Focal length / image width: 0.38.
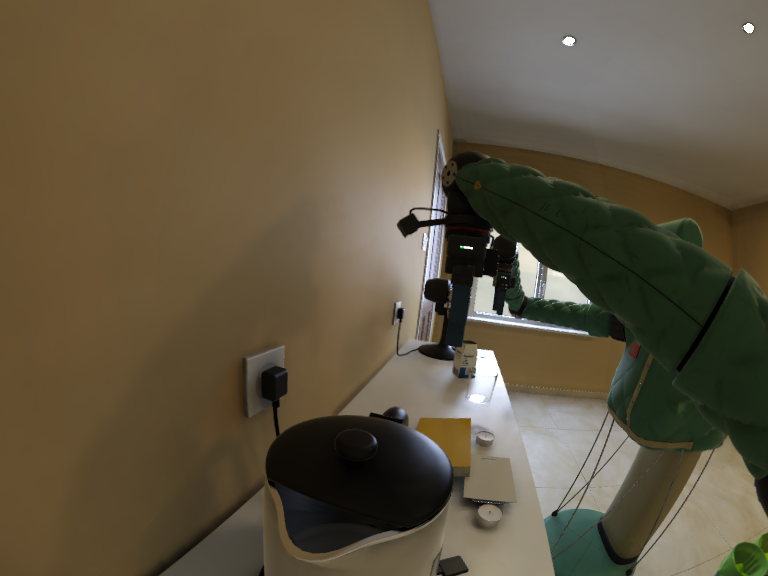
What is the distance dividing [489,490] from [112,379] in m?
0.492

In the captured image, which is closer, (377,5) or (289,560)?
(289,560)

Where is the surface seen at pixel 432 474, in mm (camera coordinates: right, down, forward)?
(28, 109, 144)

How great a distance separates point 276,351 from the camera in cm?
37.0

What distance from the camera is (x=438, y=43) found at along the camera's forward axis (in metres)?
1.349

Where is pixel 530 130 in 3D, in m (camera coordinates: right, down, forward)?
(1.375, -1.479, 2.210)

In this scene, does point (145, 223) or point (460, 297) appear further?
point (460, 297)

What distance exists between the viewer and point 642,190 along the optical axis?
2.243 m

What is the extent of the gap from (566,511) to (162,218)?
60.38 inches

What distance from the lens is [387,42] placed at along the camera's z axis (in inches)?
23.44

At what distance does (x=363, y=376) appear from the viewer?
80.6cm

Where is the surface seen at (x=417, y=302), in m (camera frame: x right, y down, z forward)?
(0.187, 0.081, 1.616)

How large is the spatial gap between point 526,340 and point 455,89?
2440 millimetres

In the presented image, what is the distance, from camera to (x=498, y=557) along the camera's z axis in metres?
0.233

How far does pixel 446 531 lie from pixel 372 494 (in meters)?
0.291

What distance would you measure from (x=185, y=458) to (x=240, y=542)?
12.9 centimetres

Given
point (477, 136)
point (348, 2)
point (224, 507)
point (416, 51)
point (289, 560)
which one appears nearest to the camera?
point (289, 560)

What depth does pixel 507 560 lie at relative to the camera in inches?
8.86

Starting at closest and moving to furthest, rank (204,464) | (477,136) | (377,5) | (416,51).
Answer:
(204,464) → (377,5) → (416,51) → (477,136)

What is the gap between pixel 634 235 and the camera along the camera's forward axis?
148 millimetres

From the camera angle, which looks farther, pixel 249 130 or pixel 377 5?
pixel 377 5

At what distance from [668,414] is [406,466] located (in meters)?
0.768

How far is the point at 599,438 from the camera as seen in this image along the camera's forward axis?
66.45 inches
